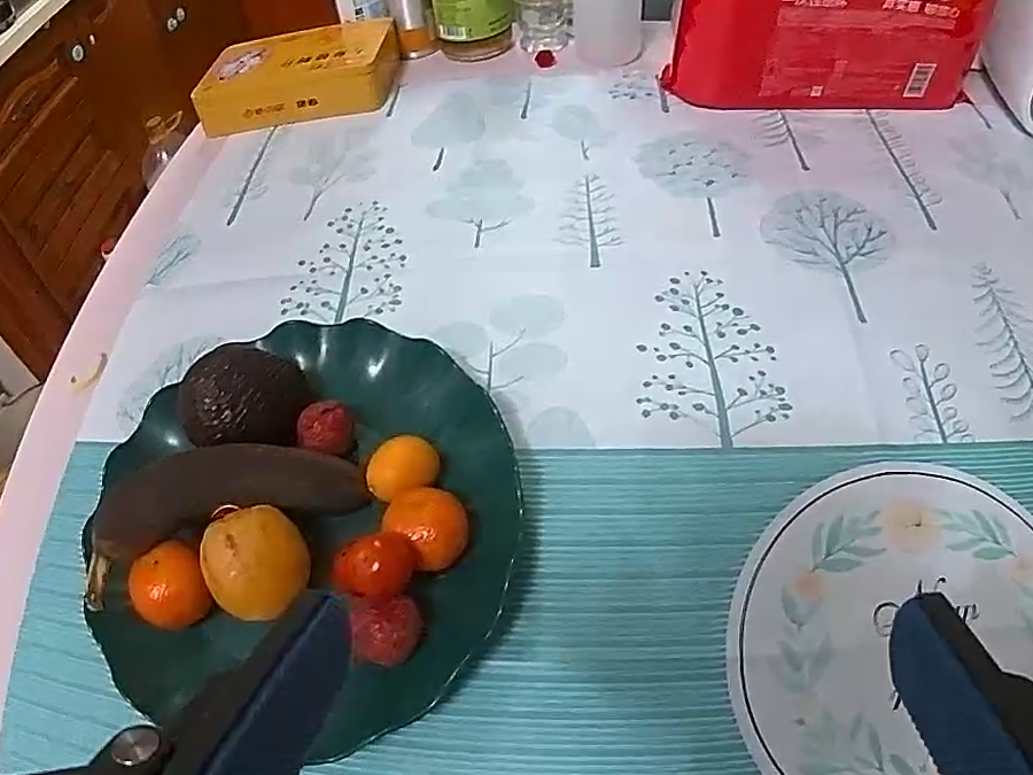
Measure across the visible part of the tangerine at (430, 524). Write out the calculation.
Real span ≈ 3.8 cm
Edge pixels: (401, 493), (460, 556)
Apparent span = √((460 - 401)² + (556 - 493)²) = 86 px
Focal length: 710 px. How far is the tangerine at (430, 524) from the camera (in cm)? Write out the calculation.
Distance from the camera = focal length · real span / apparent span = 710 · 3.8 / 86 = 31.4 cm
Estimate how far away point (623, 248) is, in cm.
43.8
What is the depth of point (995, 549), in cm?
32.3
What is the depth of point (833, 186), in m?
0.483
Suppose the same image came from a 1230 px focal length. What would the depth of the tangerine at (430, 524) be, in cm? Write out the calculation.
Distance from the camera = focal length · real span / apparent span = 1230 · 3.8 / 86 = 54.3 cm
